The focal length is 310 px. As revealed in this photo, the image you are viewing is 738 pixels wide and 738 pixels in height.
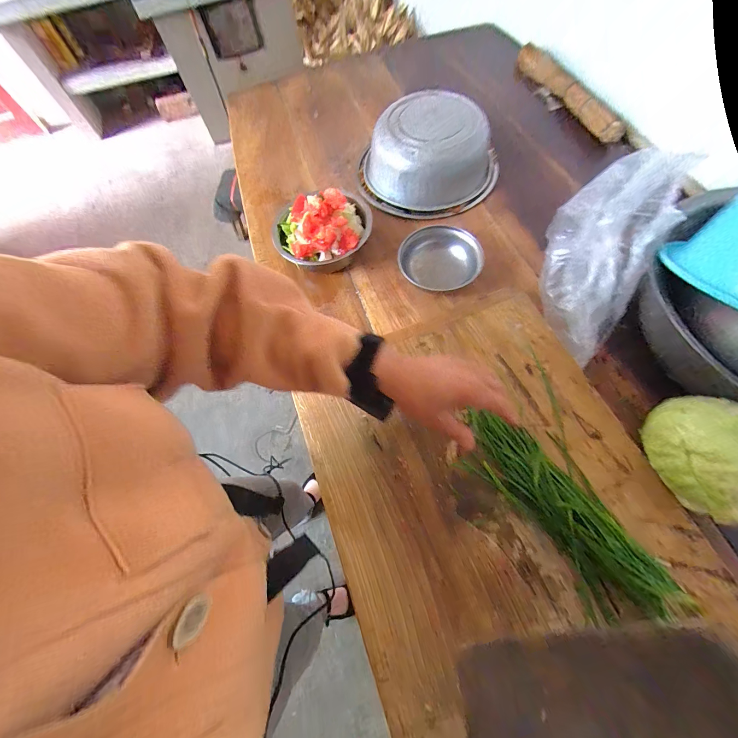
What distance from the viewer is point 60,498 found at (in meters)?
0.148

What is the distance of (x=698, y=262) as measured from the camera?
16.00 inches

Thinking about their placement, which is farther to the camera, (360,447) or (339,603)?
(339,603)

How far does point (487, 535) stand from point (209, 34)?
9.128ft

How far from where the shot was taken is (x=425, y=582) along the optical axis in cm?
37.9

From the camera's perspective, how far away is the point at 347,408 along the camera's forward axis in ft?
1.532

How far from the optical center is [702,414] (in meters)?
0.348

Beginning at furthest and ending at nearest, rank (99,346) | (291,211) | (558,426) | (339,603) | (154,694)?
(339,603) → (291,211) → (558,426) → (99,346) → (154,694)

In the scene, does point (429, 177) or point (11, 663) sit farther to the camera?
point (429, 177)

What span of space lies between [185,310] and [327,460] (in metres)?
0.278

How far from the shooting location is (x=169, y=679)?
0.494 feet

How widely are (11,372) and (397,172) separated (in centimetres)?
63.2

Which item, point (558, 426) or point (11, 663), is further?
point (558, 426)

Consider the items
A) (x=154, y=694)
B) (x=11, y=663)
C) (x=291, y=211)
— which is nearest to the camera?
(x=11, y=663)

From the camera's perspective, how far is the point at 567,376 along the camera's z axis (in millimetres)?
443

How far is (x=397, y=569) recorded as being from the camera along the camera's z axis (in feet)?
1.276

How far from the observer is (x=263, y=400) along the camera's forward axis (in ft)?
4.341

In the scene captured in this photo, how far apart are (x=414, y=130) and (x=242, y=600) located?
762mm

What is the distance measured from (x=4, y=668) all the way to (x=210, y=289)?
0.722 feet

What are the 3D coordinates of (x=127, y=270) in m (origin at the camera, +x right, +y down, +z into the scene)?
(-0.174, -0.071, 0.224)

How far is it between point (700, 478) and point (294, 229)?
67.4 cm

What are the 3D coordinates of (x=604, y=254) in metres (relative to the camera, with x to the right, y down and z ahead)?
(0.324, -0.158, 0.429)

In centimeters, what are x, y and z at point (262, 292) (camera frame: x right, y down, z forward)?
(-9.1, -6.5, 26.4)
